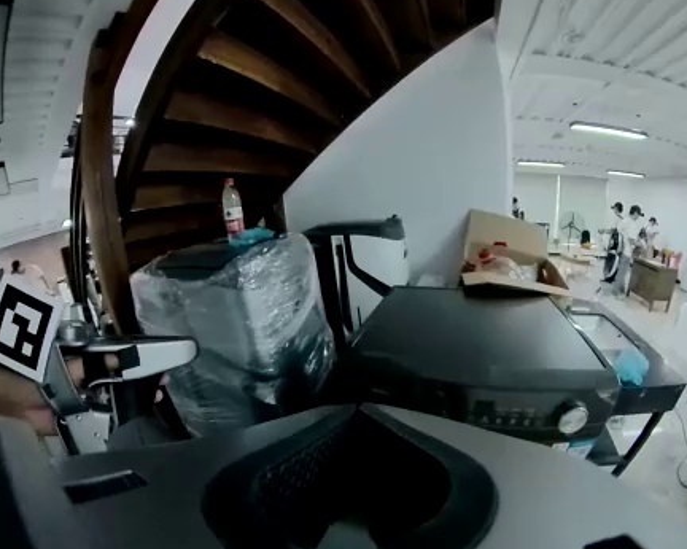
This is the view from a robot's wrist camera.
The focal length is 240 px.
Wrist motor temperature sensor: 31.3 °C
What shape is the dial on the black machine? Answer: The dial is round.
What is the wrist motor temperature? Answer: The wrist motor temperature is 31.3 °C.
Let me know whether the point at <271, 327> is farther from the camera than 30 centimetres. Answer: Yes
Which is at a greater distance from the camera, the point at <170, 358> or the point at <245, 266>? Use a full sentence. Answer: As for the point at <170, 358> and the point at <245, 266>, the farther away is the point at <245, 266>.
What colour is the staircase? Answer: Dark brown.
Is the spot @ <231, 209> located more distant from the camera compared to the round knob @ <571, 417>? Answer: Yes
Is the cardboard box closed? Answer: No, it's open.
